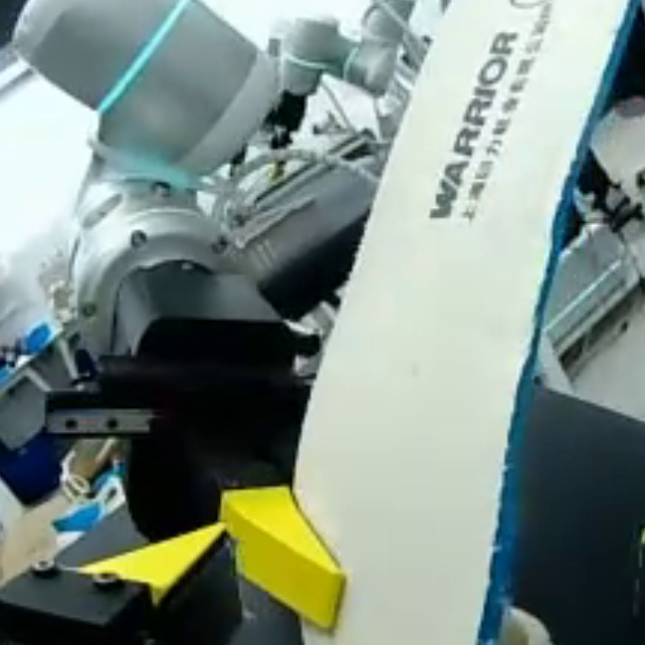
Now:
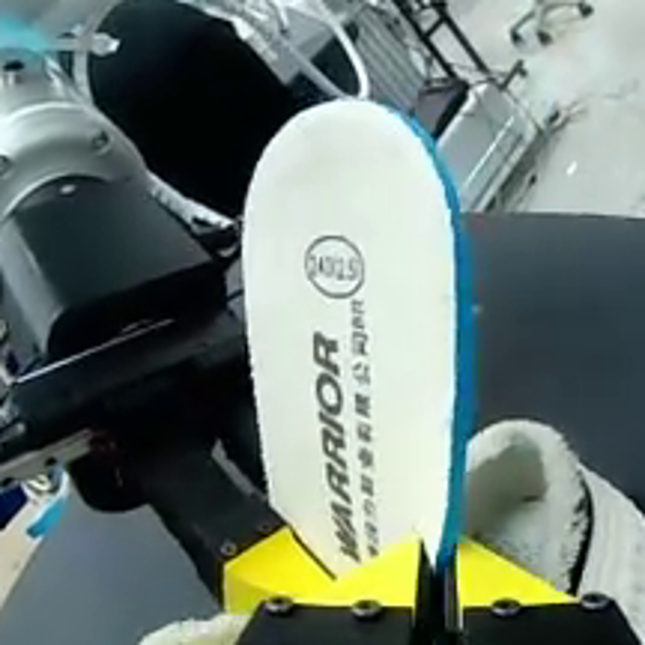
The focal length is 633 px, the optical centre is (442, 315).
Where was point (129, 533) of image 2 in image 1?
hidden
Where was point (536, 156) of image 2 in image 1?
[632, 304]
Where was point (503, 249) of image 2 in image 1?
[558, 434]
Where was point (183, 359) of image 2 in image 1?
moved
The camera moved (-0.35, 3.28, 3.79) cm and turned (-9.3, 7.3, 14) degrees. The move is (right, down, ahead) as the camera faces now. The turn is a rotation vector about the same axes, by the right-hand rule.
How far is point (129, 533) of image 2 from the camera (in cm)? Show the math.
Match in image 1: hidden, so can't triangulate
Depth: about 40.4 cm
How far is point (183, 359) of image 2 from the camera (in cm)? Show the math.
Match in image 1: it moved, so can't triangulate
Depth: about 16.8 cm
